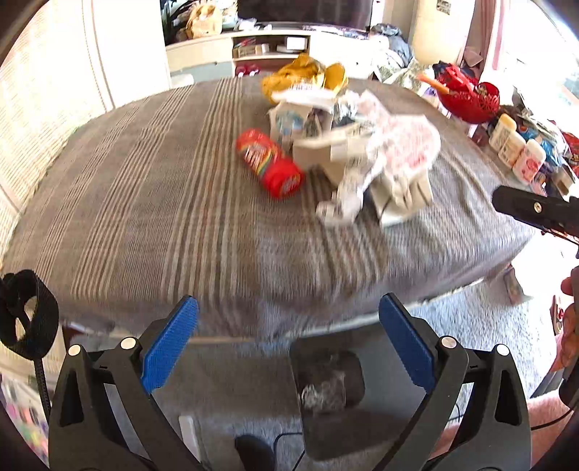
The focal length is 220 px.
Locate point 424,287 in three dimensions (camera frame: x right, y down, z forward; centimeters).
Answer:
(14.2, 5.7, 19.9)

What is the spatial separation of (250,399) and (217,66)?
5.533ft

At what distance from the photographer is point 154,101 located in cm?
38.6

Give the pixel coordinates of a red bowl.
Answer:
[470, 99]

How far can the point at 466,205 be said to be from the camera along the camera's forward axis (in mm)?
215

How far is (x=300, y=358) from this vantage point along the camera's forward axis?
0.404 meters

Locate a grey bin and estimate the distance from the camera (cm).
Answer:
[327,395], 38.4 cm

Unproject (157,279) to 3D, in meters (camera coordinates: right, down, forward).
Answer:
(-0.107, 0.037, 0.155)

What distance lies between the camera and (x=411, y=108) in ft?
1.261

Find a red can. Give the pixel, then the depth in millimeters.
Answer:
(269, 163), 198 millimeters

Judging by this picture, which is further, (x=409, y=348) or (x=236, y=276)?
(x=236, y=276)

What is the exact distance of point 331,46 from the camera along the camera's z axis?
1066 millimetres

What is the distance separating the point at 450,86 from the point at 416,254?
567 mm

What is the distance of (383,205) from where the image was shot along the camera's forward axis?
189 mm

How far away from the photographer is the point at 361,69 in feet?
3.971

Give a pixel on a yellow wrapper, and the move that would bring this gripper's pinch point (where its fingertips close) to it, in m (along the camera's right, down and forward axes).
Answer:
(304, 78), offset (0.020, -0.249, 0.123)

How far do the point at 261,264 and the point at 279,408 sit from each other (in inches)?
16.78

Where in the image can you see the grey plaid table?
(144, 203)

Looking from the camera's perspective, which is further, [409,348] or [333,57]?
[333,57]

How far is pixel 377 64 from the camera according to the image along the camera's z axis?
1205 millimetres

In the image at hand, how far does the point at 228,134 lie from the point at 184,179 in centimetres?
9.6

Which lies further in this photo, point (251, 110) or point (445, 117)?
point (445, 117)
